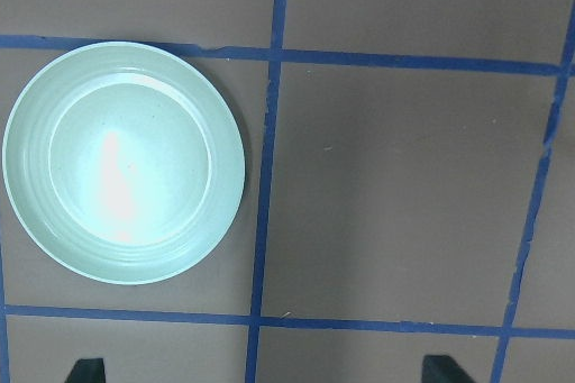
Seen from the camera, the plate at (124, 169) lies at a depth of 447 mm.
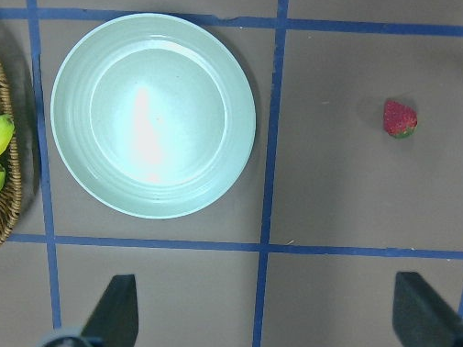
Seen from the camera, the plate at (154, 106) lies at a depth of 428 mm.
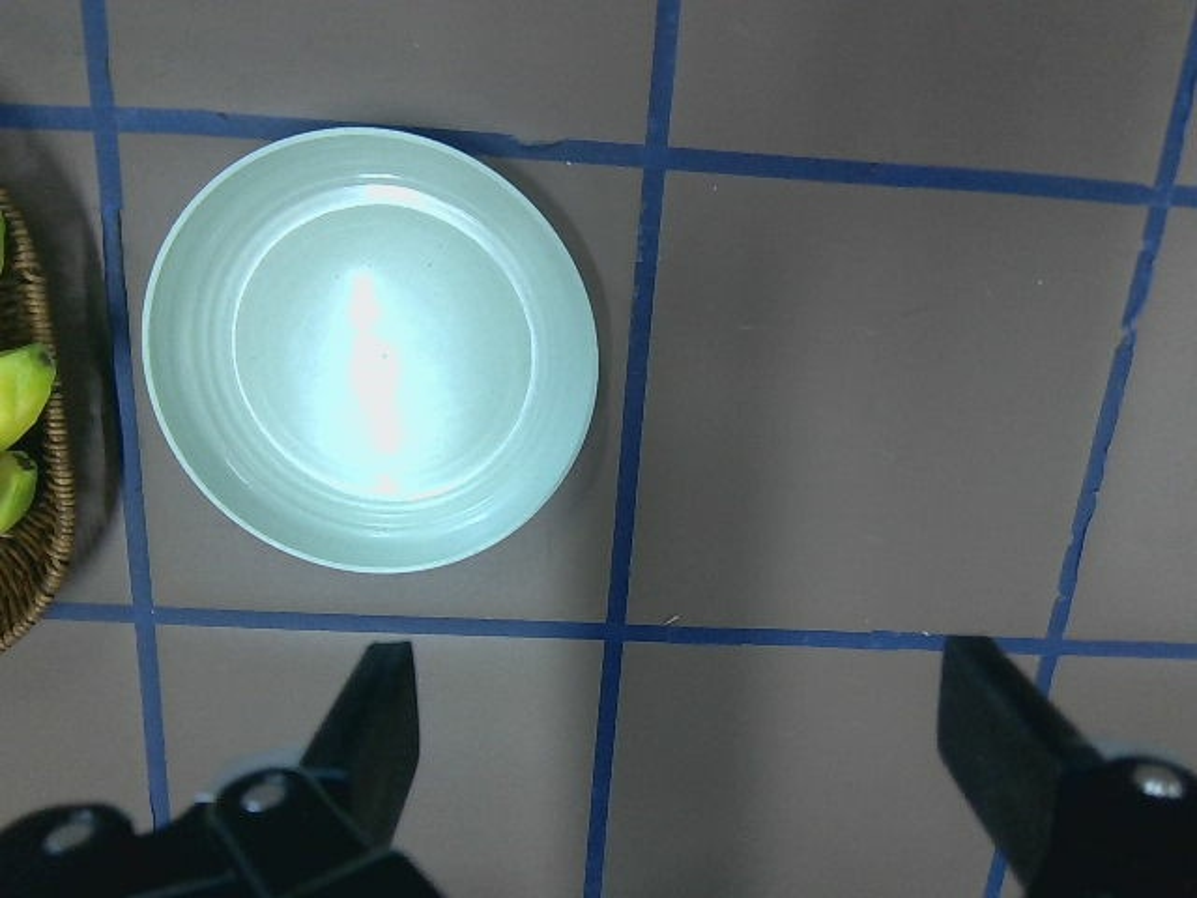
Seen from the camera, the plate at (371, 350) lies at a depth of 403 mm.
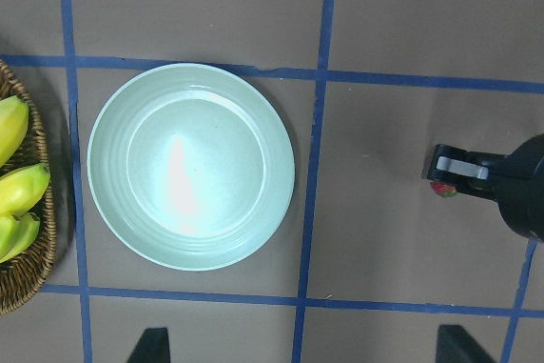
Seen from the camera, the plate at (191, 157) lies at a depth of 439 mm.
